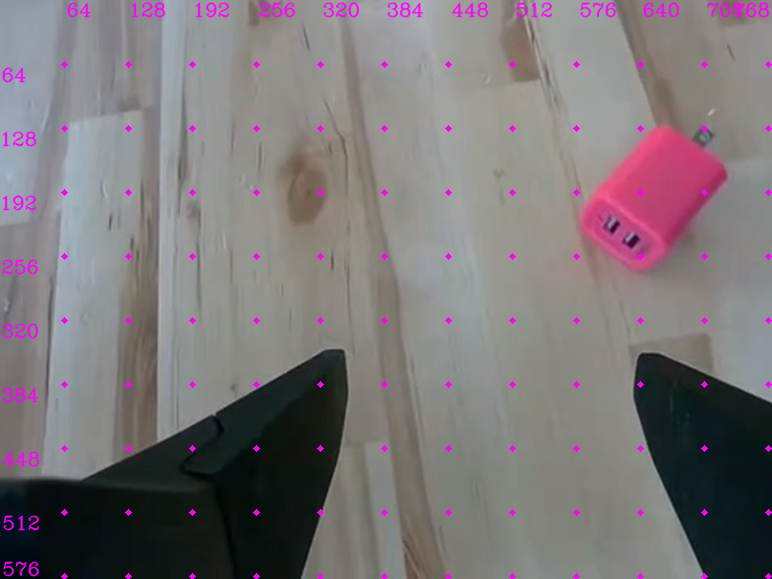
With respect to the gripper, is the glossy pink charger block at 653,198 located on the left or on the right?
Right.

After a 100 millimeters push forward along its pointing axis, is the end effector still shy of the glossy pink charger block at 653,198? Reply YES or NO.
NO

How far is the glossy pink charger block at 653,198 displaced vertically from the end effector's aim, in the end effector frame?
Go 25 millimeters up.

